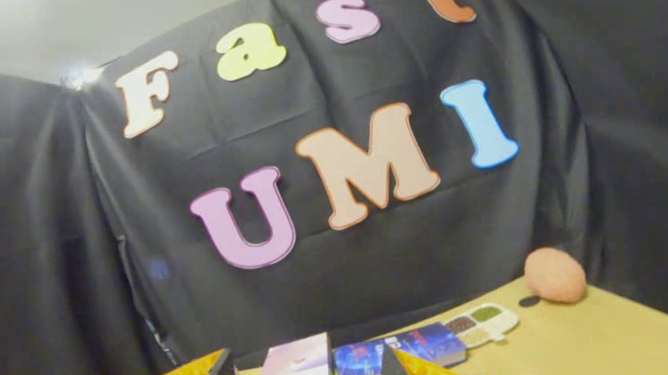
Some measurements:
### Quick one: the point at x=516, y=367 or the point at x=442, y=292, which is farther out from the camera?
The point at x=442, y=292.

### is the point at x=298, y=254 further away than 44 centimetres from cam
Yes.

### Tell me the distance from the camera to the point at x=540, y=67. A rough figure will do.
94 centimetres.

### Estimate how far the point at x=242, y=289 lies from the point at x=402, y=148 in the physical scene. A rough figure will do.
71 centimetres.

